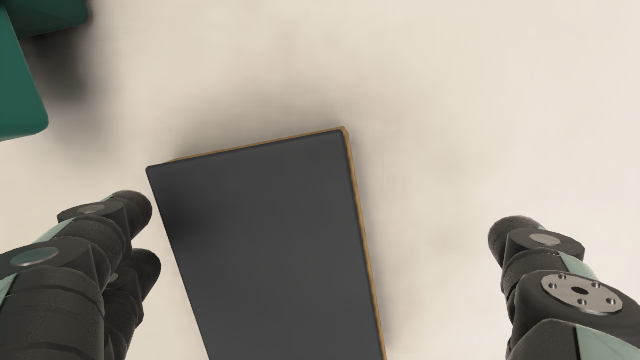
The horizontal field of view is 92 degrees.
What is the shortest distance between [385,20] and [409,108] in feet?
0.183

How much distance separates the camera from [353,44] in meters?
0.195

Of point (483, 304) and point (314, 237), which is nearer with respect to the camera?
point (314, 237)

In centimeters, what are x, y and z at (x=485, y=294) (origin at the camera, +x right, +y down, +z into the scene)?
(12.6, 8.7, 23.7)

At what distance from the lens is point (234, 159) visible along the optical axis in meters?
0.173

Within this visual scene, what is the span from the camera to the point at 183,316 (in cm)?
24.7

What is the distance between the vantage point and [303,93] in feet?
0.666

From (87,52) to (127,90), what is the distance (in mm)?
32

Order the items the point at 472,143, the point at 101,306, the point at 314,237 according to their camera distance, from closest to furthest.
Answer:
the point at 101,306, the point at 314,237, the point at 472,143

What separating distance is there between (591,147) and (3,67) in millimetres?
333

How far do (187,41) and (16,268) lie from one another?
163 mm

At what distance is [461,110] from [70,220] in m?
0.211

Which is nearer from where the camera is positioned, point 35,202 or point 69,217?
point 69,217

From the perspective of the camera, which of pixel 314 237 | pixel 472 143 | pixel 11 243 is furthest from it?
pixel 11 243

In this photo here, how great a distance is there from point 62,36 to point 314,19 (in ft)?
0.524

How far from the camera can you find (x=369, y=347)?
20.2cm

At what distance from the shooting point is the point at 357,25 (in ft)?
0.631

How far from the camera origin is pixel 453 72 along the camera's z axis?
19.8cm

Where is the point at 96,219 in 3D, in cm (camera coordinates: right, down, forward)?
(-7.8, 1.4, 10.9)

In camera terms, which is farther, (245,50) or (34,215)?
(34,215)

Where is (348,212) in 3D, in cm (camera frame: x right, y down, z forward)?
(1.6, 1.9, 17.9)

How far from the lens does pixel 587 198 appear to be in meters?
0.217

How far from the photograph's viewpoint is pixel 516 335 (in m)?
0.088
